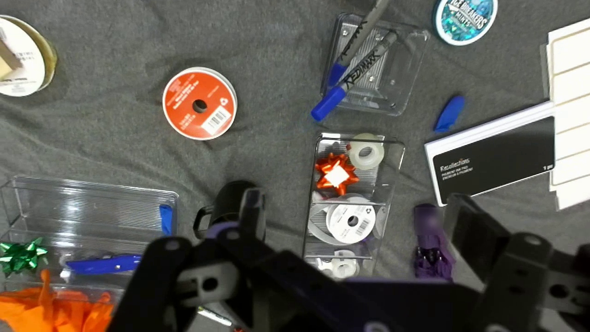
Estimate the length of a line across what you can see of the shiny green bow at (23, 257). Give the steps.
Physical span ~ 4.7 cm
Edge pixels: (22, 243), (25, 271)
Span in the image = sqrt((25 - 22)**2 + (271 - 243)**2) = 28 px
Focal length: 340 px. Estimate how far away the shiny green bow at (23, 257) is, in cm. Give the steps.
Depth = focal length * physical span / span in the image = 340 * 4.7 / 28 = 57.1 cm
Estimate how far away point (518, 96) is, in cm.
51.2
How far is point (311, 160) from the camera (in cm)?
54.7
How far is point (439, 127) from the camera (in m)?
0.525
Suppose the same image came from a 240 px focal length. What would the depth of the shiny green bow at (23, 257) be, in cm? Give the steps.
Depth = focal length * physical span / span in the image = 240 * 4.7 / 28 = 40.3 cm
